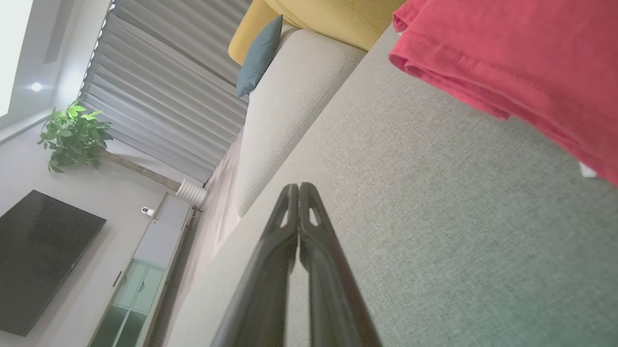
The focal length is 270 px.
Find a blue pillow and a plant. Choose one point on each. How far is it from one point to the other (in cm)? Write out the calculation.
Blue pillow: pixel (260, 55), depth ≈ 166.3 cm
Plant: pixel (73, 134), depth ≈ 297.2 cm
Difference in the image plane ≈ 228.9 cm
Depth difference = 297.2 - 166.3 = 130.9 cm
Distance = √(difference in the image plane² + depth difference²) = √(228.9² + 130.9²) = 263.7 cm
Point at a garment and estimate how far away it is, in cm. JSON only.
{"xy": [538, 44], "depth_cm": 11.0}
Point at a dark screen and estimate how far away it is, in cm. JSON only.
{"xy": [15, 259], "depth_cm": 203.6}
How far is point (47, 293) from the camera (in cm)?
200.7
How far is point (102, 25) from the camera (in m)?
3.238
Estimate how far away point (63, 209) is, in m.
2.585
